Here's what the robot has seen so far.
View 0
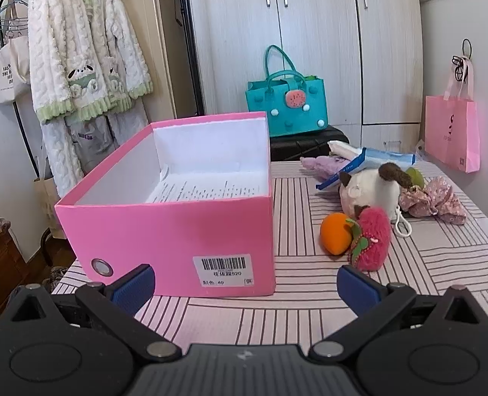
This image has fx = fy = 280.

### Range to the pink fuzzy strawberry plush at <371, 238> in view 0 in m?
0.255 meters

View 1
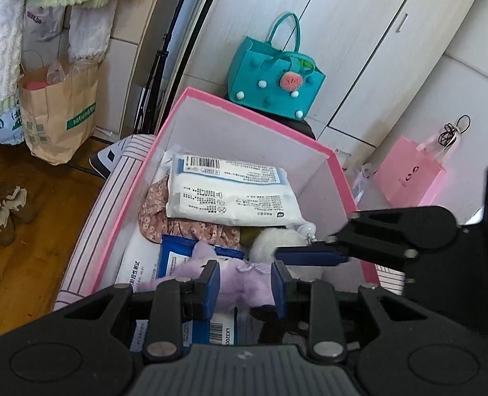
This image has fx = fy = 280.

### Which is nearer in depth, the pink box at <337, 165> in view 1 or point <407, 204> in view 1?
The pink box at <337, 165> in view 1

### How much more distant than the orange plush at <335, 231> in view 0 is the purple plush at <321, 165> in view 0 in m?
0.143 meters

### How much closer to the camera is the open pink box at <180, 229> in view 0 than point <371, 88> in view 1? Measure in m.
0.876 meters

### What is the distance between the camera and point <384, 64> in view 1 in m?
1.016 meters

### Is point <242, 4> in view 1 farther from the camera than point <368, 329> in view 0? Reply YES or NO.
YES

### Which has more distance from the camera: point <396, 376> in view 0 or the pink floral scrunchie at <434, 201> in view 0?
The pink floral scrunchie at <434, 201> in view 0

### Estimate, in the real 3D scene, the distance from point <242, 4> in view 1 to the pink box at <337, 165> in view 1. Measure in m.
0.798 meters

